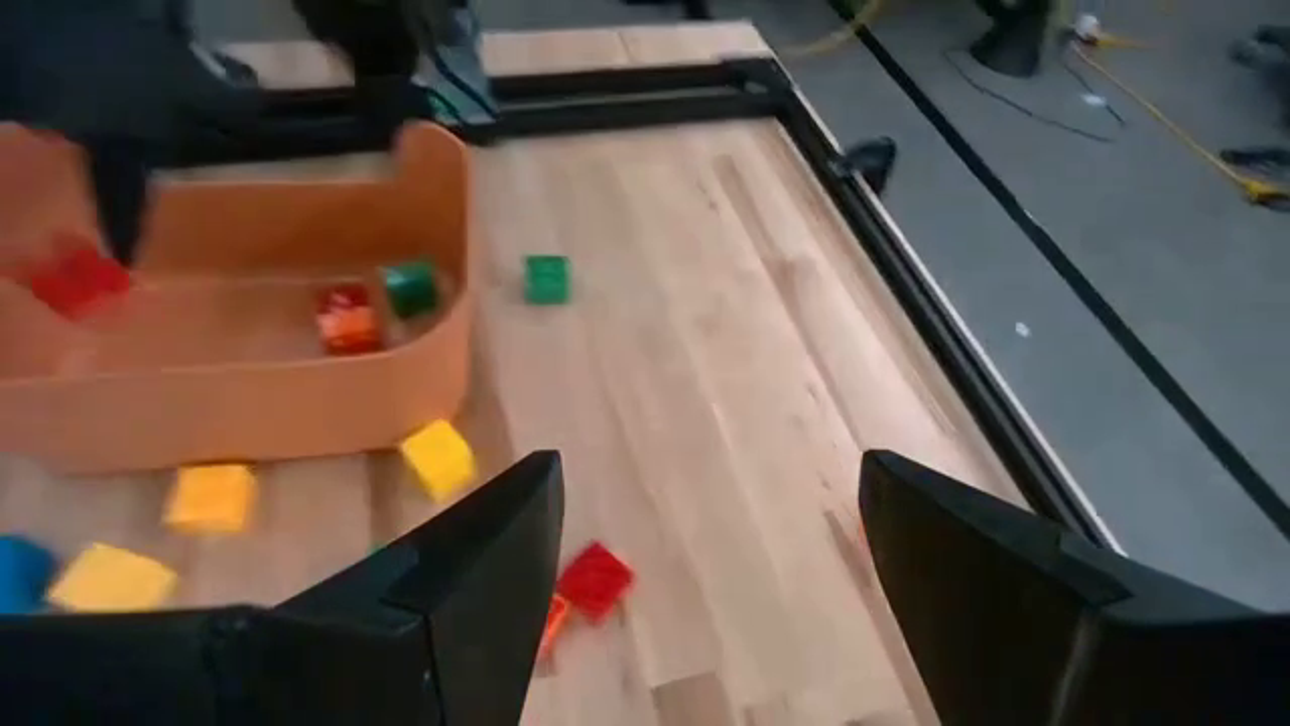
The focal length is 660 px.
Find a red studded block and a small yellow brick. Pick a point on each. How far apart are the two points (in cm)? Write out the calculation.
Red studded block: pixel (597, 577), depth: about 35.4 cm
Small yellow brick: pixel (212, 495), depth: about 35.2 cm
Offset in the image plane: about 21.5 cm
Depth offset = 35.4 - 35.2 = 0.2 cm
Straight-line distance = sqrt(offset in the image plane^2 + depth offset^2) = sqrt(21.5^2 + 0.2^2) = 21.5 cm
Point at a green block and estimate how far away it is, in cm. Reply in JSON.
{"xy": [545, 265], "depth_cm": 47.7}
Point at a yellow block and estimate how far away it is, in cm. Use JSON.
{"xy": [113, 581], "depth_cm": 31.3}
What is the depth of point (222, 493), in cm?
35.4
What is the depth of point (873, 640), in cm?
36.9
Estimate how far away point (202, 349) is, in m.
0.425
